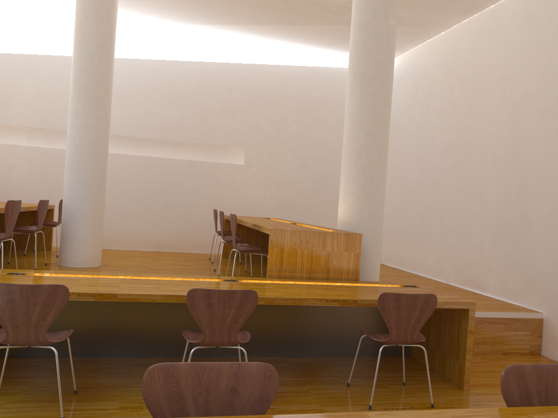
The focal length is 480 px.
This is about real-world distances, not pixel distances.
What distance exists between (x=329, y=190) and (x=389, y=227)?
1104 mm

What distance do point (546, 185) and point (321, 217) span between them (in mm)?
3741

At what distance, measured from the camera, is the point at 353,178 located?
4.41 metres

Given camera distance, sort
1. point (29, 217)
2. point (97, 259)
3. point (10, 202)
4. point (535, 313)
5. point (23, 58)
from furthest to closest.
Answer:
point (23, 58)
point (29, 217)
point (97, 259)
point (535, 313)
point (10, 202)

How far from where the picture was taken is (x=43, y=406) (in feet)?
8.53

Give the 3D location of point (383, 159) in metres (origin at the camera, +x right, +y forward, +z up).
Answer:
(0.96, 4.43, 0.46)

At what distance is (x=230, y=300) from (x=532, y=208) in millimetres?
3296

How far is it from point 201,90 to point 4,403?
17.7ft

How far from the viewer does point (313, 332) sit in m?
3.78

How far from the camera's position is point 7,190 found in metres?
6.64

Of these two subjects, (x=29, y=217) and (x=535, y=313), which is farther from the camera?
(x=29, y=217)

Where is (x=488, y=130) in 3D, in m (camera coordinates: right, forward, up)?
(2.27, 5.23, 0.85)

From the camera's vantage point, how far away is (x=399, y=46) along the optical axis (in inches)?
274

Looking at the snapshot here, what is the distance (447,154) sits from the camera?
19.6ft

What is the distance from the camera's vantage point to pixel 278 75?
7456mm

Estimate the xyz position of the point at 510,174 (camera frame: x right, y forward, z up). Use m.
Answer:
(2.32, 4.84, 0.34)

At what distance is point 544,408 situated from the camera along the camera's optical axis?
4.81 ft

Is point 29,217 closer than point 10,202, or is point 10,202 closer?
point 10,202

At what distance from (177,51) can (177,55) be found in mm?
59

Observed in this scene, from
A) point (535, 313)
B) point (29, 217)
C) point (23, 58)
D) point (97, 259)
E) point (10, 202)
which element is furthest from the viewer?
point (23, 58)

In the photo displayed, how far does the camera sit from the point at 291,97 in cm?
751

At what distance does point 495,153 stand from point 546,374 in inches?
154
